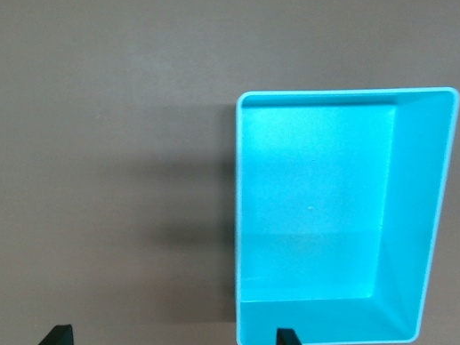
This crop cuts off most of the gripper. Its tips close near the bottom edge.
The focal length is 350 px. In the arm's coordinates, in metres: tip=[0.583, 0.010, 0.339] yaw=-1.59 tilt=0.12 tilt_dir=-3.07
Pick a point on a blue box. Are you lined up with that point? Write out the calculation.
Blue box: pixel (342, 170)
Where the gripper would land: (188, 195)
Gap right in the image ≈ 0.221 m
Gap up in the image ≈ 0.036 m
Image right, in the arm's axes = (cos(yaw), sin(yaw)) = (cos(-1.59), sin(-1.59)) = (-0.019, -1.000)
Image up, in the arm's axes = (-sin(yaw), cos(yaw)) = (1.000, -0.019)
Move = gap right · image right + gap up · image up = 0.221 · (-0.019, -1.000) + 0.036 · (1.000, -0.019) = (0.032, -0.222) m
Target = tip + move = (0.583, 0.010) + (0.032, -0.222) = (0.615, -0.212) m
Distance to move = √(0.032² + (-0.222)²) = 0.224 m
Lined up (within 0.02 m)? 0.224 ≥ 0.02, so no
